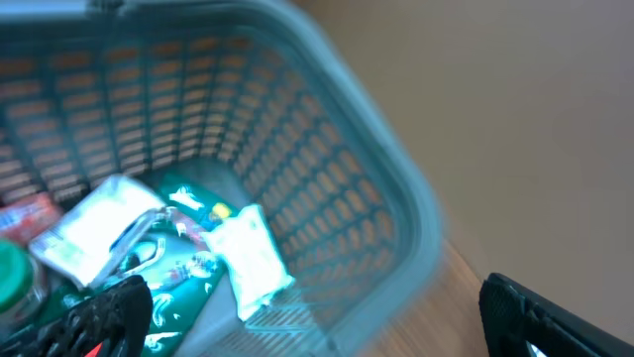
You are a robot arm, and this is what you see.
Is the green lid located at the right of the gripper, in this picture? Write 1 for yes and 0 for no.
0
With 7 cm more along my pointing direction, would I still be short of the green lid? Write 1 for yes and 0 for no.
1
